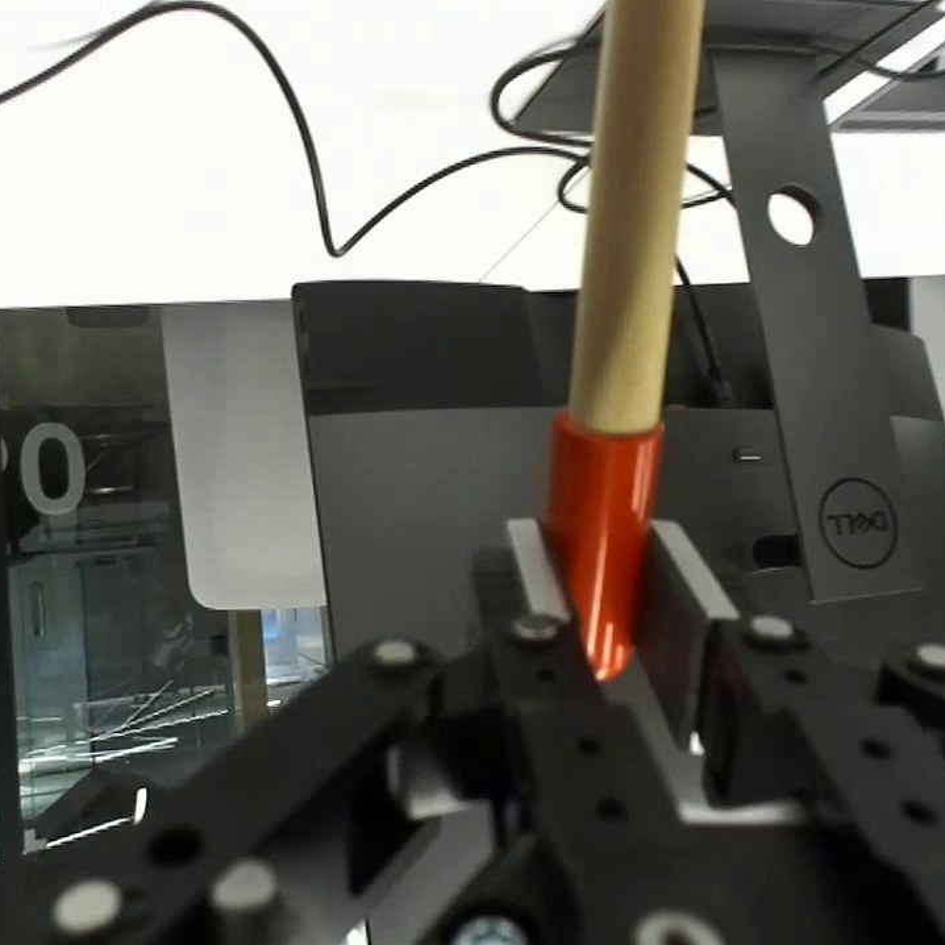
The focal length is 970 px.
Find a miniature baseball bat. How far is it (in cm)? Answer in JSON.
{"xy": [637, 199], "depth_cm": 14.9}
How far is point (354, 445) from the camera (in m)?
0.54
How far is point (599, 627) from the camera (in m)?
0.16
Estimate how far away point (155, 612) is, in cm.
507.9
